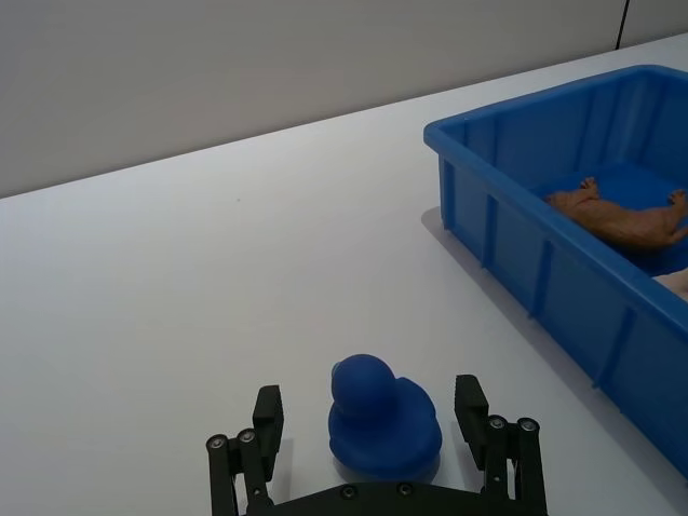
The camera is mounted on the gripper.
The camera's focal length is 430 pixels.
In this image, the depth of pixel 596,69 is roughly 49.4 cm.
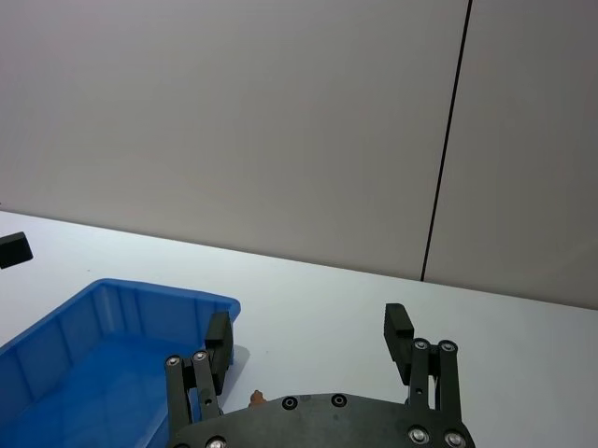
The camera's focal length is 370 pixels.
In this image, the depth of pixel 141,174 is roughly 65.4 cm.
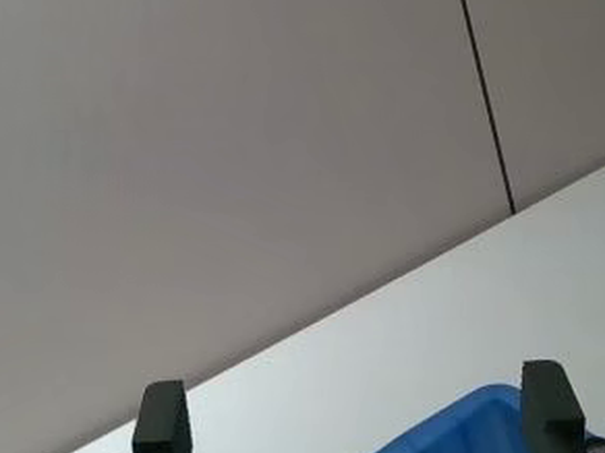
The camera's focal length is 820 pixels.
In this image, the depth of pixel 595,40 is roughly 65.5 cm.
